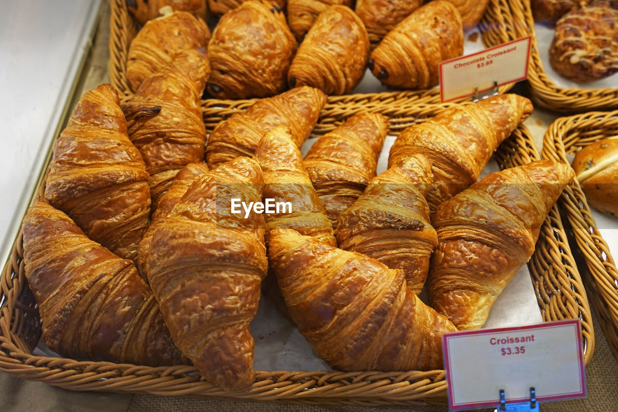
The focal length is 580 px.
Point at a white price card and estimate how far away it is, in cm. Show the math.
Pixel: (514, 363)
Edge pixels: (445, 371), (582, 356)
Span in pixels = √((582 − 445)² + (371 − 356)²) = 138 px
Physical span ≈ 9.0 cm
Depth = focal length × physical span / span in pixels = 580 × 9.0 / 138 = 37.8 cm
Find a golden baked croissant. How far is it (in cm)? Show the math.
Pixel: (212, 272)
Edge pixels: (211, 380), (220, 166)
Span in pixels = √((220 − 211)² + (380 − 166)²) = 214 px
Physical span ≈ 14.2 cm
Depth = focal length × physical span / span in pixels = 580 × 14.2 / 214 = 38.5 cm
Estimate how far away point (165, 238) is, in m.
0.39
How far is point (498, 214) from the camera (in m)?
0.47
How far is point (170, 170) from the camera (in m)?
0.52
